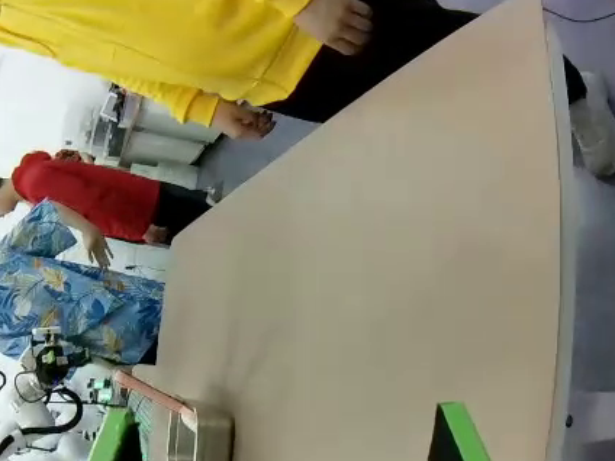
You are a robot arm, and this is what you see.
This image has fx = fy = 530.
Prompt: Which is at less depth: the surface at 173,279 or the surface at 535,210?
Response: The surface at 535,210.

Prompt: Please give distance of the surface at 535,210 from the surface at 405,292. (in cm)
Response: ~14cm.

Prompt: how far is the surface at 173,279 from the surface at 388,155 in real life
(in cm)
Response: ~89cm.

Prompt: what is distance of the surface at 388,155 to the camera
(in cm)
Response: ~47cm.

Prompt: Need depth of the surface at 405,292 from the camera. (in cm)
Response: ~41cm.

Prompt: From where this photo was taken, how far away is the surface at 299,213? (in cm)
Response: ~62cm.

